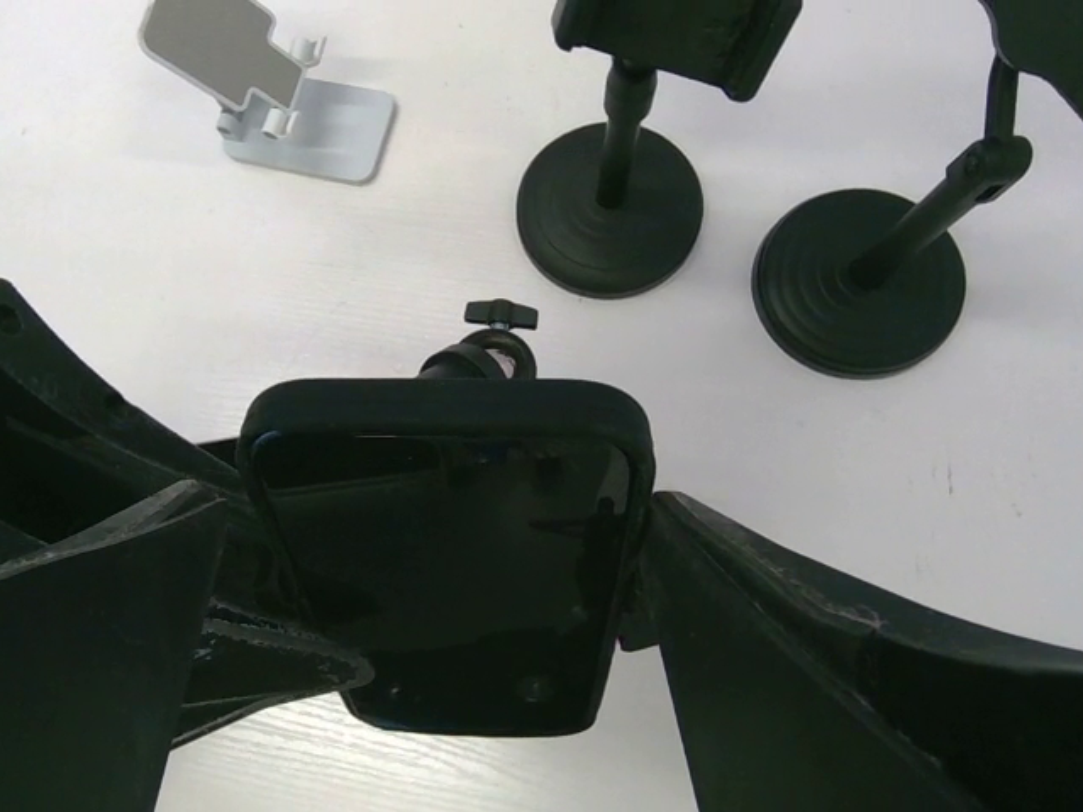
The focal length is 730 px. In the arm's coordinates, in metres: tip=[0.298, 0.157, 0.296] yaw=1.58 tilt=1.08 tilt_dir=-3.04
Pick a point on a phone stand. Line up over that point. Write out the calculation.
Phone stand: at (326, 148)
Where the gripper would land: (426, 493)
Gap right in the image ≈ -0.119 m
Gap up in the image ≈ 0.249 m
Image right, in the arm's axes = (cos(yaw), sin(yaw)) = (cos(1.58), sin(1.58)) = (-0.009, 1.000)
Image up, in the arm's axes = (-sin(yaw), cos(yaw)) = (-1.000, -0.009)
Move = gap right × image right + gap up × image up = -0.119 × (-0.009, 1.000) + 0.249 × (-1.000, -0.009) = (-0.248, -0.121) m
New position = tip + move = (0.298, 0.157) + (-0.248, -0.121) = (0.050, 0.036) m
Length of the move = √((-0.248)² + (-0.121)²) = 0.276 m
Already lined up (within 0.02 m)? 0.276 ≥ 0.02, so no
